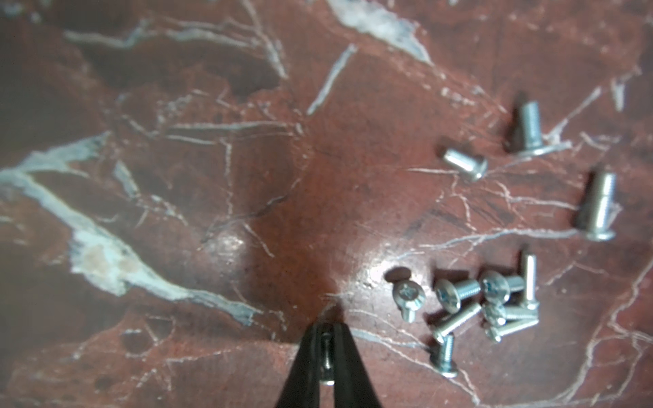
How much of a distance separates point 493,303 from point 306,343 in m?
0.08

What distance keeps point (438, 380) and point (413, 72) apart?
12.9cm

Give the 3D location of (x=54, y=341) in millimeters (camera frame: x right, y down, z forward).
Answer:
(-104, 49, 87)

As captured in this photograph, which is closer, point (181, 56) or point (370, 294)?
point (181, 56)

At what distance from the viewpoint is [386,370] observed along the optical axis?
0.349 feet

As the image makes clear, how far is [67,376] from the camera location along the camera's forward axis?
93mm

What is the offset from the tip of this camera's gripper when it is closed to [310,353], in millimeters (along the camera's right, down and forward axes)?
(-6, -4, -20)

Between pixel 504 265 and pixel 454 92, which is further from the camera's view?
pixel 504 265

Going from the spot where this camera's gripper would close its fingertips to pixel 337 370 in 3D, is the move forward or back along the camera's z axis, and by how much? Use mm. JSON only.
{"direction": "back", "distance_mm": 26}

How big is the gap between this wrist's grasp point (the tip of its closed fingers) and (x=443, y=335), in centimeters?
4.9

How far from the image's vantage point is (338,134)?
0.07m

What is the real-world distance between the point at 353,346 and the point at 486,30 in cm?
10.2

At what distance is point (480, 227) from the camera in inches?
3.44

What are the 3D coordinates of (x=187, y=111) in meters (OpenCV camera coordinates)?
(-0.041, -0.026, 0.067)

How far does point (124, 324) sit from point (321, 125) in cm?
10.2

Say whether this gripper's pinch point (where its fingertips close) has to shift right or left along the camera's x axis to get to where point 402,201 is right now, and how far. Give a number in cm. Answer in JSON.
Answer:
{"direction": "right", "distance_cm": 2.7}

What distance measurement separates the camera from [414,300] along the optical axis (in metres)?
0.09

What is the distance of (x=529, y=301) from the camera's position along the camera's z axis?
93mm

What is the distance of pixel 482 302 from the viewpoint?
0.321 feet

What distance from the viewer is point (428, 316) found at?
9.9cm

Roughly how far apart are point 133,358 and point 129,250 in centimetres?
4.7

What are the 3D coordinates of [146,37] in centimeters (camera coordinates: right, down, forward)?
(-4.8, -4.2, 6.1)

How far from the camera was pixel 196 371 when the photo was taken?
0.10 metres

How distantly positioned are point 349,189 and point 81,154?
0.08 metres
